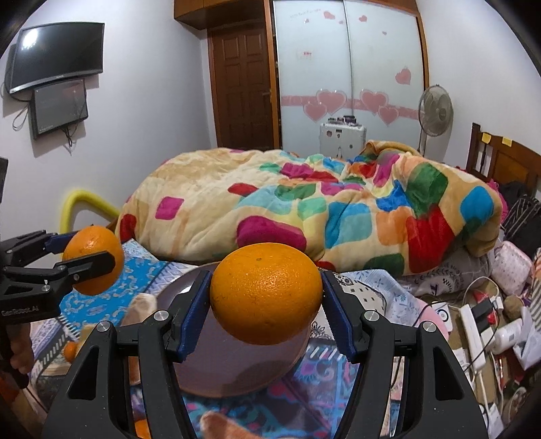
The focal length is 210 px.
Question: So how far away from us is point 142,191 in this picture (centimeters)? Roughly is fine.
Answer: approximately 68 cm

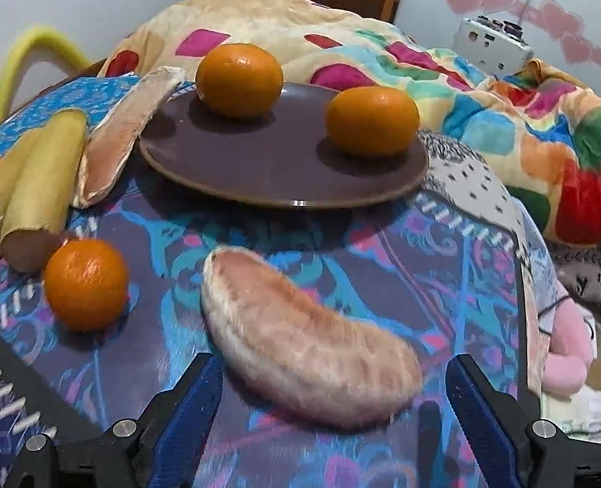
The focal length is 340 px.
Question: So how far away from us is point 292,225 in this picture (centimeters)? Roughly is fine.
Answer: approximately 18 cm

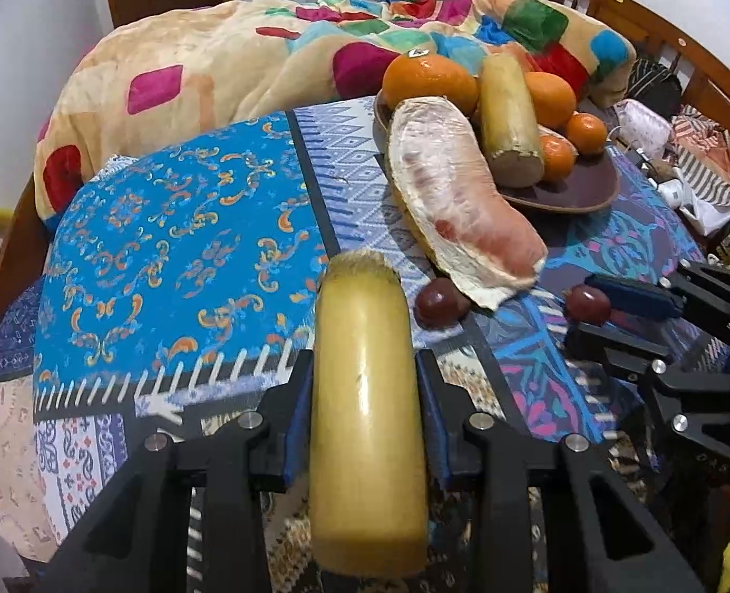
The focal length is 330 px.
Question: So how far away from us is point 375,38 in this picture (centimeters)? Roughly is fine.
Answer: approximately 43 cm

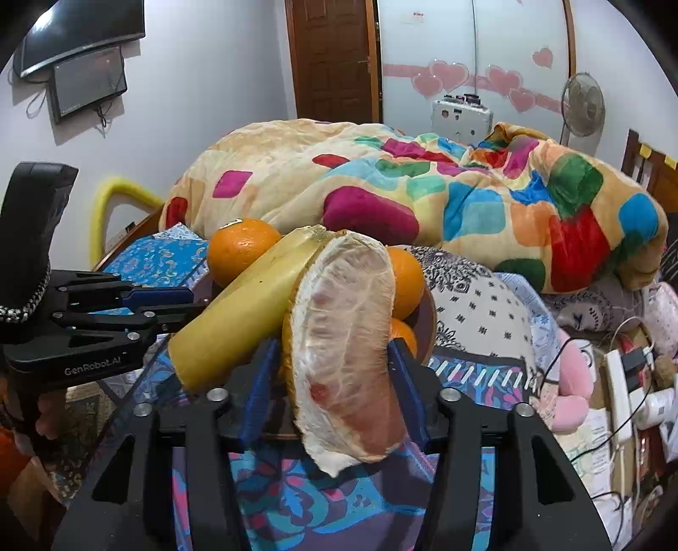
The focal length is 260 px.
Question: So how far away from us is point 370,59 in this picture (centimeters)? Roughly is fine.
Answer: approximately 133 cm

